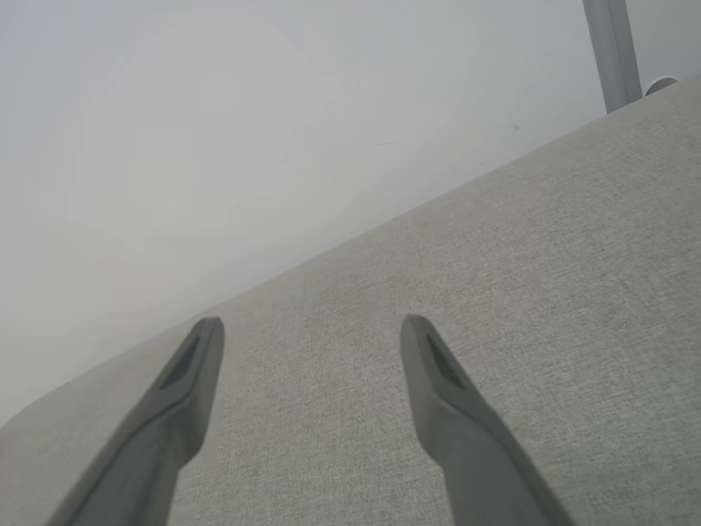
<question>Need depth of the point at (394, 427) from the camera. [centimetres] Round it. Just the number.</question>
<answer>24</answer>
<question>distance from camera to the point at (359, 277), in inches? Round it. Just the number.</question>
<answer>15</answer>
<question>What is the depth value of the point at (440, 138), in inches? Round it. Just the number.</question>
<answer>22</answer>
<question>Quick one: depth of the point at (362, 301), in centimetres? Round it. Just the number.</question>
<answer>34</answer>
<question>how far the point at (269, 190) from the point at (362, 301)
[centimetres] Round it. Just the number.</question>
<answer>30</answer>
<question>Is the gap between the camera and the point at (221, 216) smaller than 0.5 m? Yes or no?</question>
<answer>No.</answer>
